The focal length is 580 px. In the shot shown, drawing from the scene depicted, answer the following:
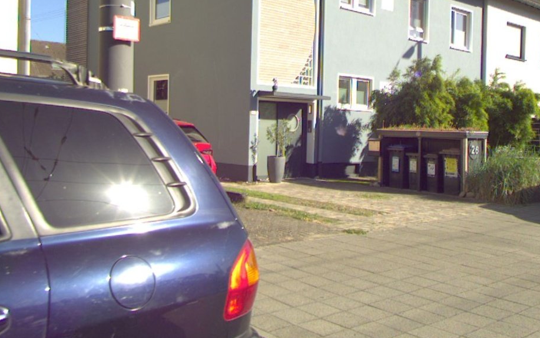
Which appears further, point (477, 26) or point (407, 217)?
point (477, 26)

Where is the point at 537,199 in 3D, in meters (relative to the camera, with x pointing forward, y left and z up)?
(12.59, -5.67, -0.61)

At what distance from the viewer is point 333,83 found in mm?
16816

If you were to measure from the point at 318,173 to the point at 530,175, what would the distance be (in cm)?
598

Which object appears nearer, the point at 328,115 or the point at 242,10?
the point at 242,10

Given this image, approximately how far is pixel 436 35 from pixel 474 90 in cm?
363

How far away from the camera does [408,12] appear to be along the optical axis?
19100 millimetres

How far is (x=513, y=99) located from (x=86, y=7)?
15522 millimetres

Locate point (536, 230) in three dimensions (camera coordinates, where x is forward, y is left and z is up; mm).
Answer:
(8948, -3999, -880)

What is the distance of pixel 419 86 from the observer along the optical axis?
15930 mm

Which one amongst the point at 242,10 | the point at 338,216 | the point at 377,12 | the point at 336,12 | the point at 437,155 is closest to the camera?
the point at 338,216

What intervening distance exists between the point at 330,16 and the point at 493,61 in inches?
364

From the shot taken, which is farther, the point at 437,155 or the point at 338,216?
the point at 437,155

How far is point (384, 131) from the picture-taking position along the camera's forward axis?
14.9 meters

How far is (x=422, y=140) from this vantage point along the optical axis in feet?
46.3

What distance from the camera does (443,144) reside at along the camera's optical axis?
14.7 meters

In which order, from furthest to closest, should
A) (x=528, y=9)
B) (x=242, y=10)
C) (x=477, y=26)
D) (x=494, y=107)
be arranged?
(x=528, y=9) → (x=477, y=26) → (x=494, y=107) → (x=242, y=10)

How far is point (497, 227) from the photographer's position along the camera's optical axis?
910 cm

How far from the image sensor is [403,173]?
14.7m

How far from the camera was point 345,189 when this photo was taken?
13526mm

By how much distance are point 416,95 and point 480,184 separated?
3422 mm

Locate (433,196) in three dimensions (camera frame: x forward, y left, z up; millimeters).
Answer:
(12623, -3480, -553)

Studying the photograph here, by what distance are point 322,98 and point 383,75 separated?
9.76ft
